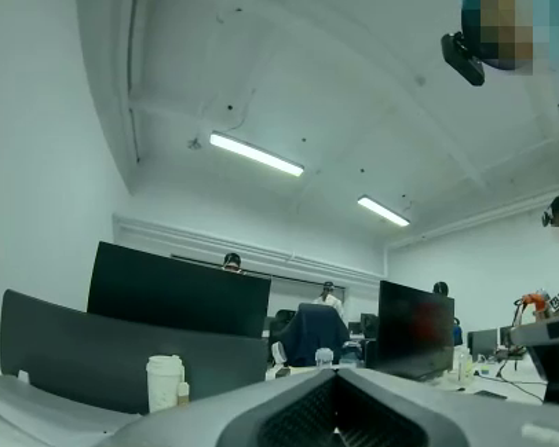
[request] The surface at column 178, row 238 — depth?
[reply] Around 10.1 feet.
[request] the depth at the surface at column 236, row 123?
[reply] Around 9.5 feet.
[request] The surface at column 324, row 107 — depth?
[reply] Around 8.0 feet.
